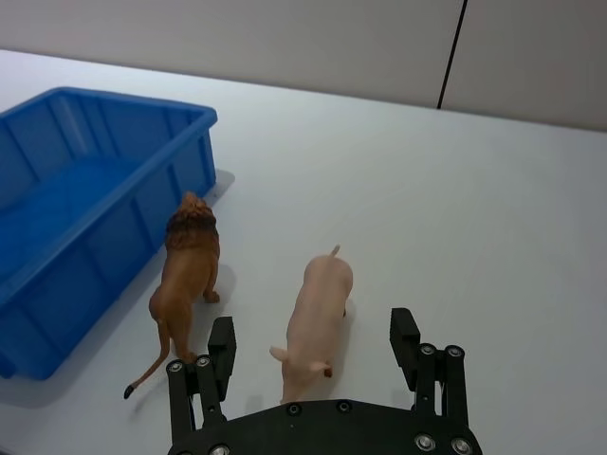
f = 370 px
> what is distance of the spot at pixel (529, 357) to the camera
No need to be exact. Reply in plain English.
Roughly 9 inches.
> Let me know the depth of the brown lion doll. No need to be exact. Reply in plain English.
9 inches, roughly.
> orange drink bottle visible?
no
> Give the pixel coordinates of a pink pig doll.
(321, 294)
